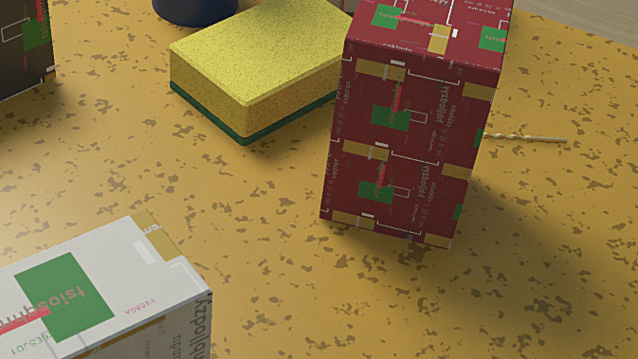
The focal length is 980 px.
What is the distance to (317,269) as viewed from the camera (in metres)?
0.517

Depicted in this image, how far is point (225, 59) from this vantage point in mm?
585

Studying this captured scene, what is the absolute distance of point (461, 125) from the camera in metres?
0.478

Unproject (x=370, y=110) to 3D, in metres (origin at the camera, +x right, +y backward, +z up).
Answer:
(0.025, -0.485, 0.034)

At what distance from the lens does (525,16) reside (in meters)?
0.709

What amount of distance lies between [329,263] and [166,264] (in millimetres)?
249

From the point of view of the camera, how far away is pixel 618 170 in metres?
0.599

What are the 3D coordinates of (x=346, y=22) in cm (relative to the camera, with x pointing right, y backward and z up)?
(1.7, -62.4, 9.9)

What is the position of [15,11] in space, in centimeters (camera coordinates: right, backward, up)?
(-17.3, -55.7, 9.6)

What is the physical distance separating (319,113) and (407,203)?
11.4cm

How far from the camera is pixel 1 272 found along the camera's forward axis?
10.63 inches

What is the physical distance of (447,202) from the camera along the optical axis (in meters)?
0.513

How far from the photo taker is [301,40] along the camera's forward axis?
60.6 cm

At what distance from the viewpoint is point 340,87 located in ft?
1.573
